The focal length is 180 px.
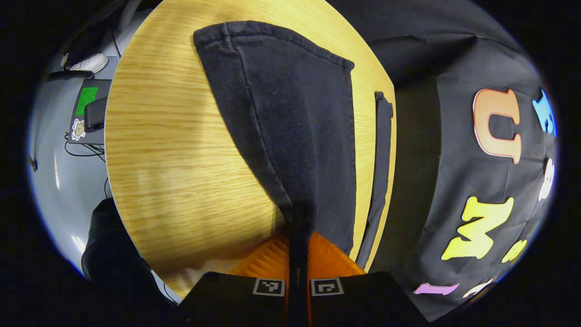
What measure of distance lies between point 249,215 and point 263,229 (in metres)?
0.019

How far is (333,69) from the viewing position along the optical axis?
0.499 feet

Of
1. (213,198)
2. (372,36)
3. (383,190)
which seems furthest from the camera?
(372,36)

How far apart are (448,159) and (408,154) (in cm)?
16.4

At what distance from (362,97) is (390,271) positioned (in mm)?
933

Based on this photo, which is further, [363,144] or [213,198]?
[363,144]

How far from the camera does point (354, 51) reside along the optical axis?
209 mm

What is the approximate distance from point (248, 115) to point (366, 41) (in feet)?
2.379

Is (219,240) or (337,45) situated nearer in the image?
(219,240)

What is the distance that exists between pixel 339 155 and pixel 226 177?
0.386 ft

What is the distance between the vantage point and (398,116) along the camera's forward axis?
22.50 inches

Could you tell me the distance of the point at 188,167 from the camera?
0.072 metres

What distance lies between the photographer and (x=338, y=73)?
159mm

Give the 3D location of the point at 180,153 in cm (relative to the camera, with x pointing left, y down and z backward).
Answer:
(4.9, -0.5, -6.8)

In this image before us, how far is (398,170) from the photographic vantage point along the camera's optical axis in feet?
1.983

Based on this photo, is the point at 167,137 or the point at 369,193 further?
the point at 369,193

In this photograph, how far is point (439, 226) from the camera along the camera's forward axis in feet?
1.530

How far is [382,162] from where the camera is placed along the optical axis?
0.350m

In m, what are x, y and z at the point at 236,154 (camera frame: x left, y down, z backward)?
(0.029, -0.006, -0.092)

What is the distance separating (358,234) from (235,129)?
0.300 metres

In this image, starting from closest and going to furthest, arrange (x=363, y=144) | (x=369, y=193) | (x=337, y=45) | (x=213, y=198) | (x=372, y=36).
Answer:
(x=213, y=198), (x=337, y=45), (x=363, y=144), (x=369, y=193), (x=372, y=36)

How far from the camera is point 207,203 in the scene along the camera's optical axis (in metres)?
0.082

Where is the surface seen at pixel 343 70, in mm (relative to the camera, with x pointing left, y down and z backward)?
(-58, -117, -166)
